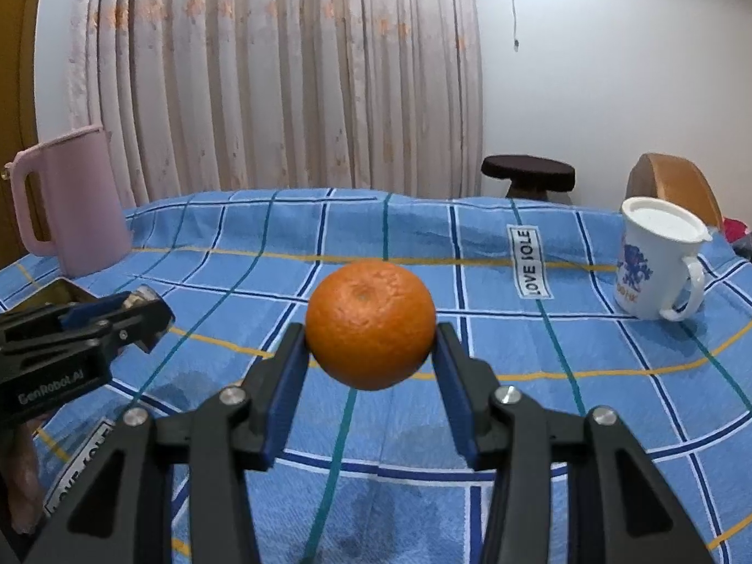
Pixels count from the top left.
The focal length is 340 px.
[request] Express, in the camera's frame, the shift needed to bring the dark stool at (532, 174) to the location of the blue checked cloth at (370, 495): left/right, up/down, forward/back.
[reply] 97.4 cm left, 55.8 cm down, 165.6 cm back
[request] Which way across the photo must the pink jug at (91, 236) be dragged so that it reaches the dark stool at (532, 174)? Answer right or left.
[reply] Right
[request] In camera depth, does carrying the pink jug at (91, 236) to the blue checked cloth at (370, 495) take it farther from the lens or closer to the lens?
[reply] Closer
